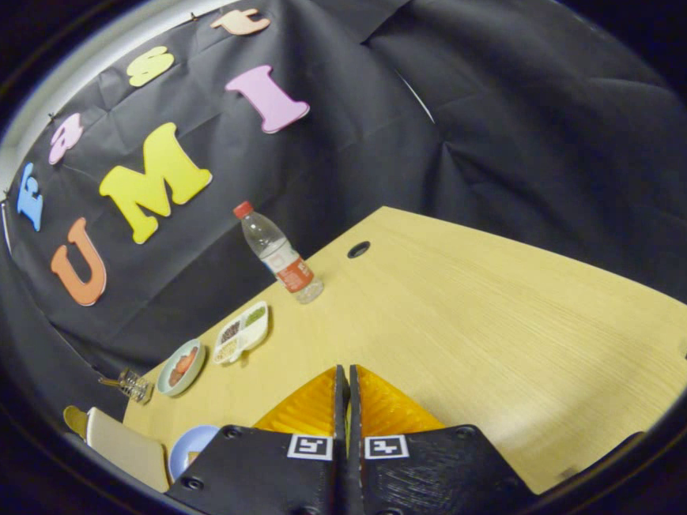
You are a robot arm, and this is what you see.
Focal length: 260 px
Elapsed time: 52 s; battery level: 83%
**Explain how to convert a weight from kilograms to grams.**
Multiply the number of kilograms by 1,000 to get grams.

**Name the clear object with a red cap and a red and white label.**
A plastic bottle

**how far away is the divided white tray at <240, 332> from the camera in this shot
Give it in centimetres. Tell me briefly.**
Maybe 48.9 centimetres.

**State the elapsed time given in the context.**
52 s

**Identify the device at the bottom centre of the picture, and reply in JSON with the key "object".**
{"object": "gripper"}

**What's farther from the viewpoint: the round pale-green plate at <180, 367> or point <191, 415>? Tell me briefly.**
The round pale-green plate at <180, 367>, by depth.

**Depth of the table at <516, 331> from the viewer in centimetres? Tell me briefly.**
Close to 19.2 centimetres.

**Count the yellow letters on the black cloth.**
Two

